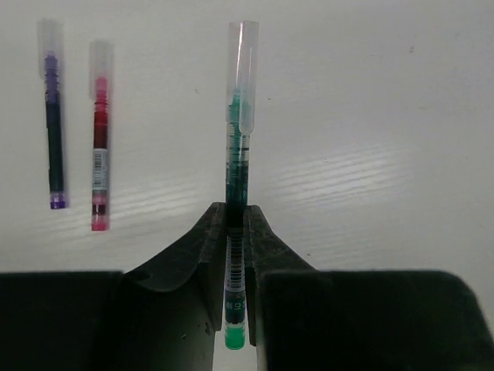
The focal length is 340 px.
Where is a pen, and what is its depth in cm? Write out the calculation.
Position in the image: (49, 30)
Opposite edges: (49, 19), (53, 208)
Apparent size = √((53 - 49)² + (208 - 19)²) = 189 px
Real size ≈ 14.1 cm
Distance from the camera = focal length · real size / apparent size = 340 · 14.1 / 189 = 25.4 cm
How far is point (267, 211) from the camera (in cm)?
25.5
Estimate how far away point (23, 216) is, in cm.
23.6
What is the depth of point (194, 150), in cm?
25.4
